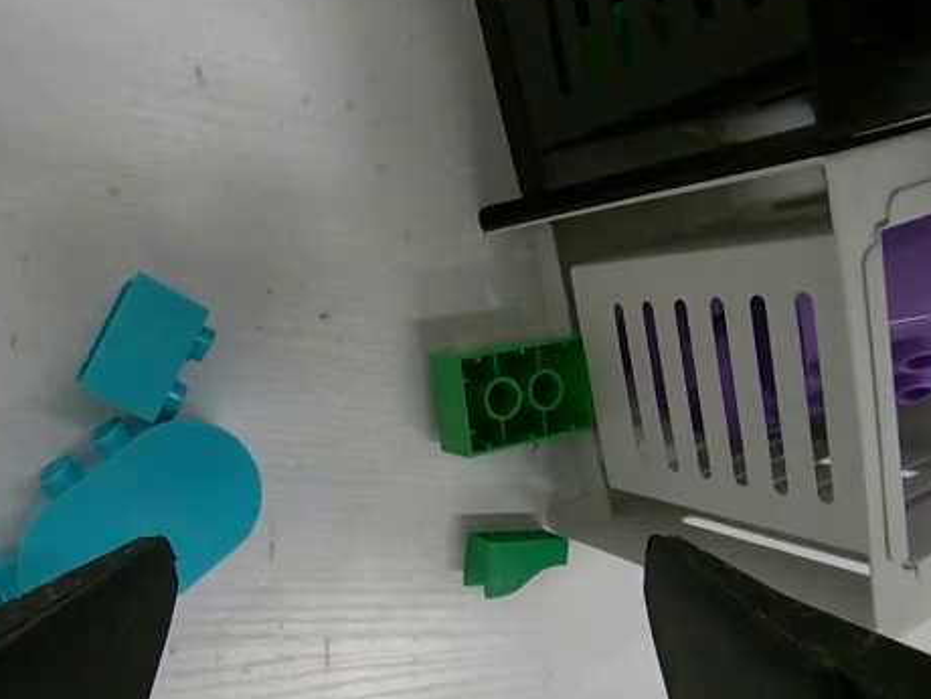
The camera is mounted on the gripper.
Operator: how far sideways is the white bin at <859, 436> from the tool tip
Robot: right 93mm
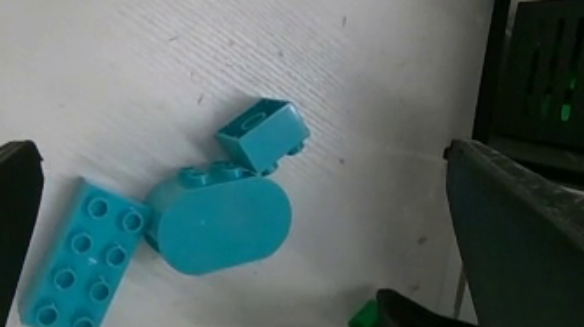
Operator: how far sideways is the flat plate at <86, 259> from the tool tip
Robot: left 69mm
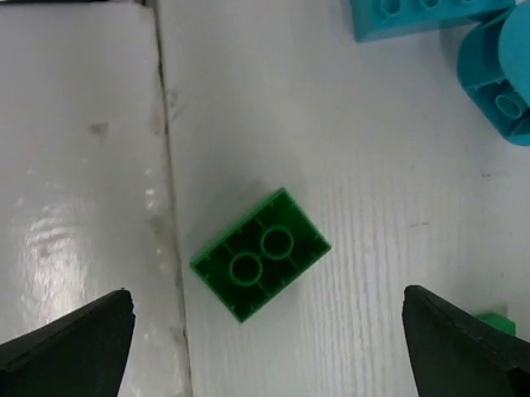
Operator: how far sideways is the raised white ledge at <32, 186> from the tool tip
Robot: left 94mm
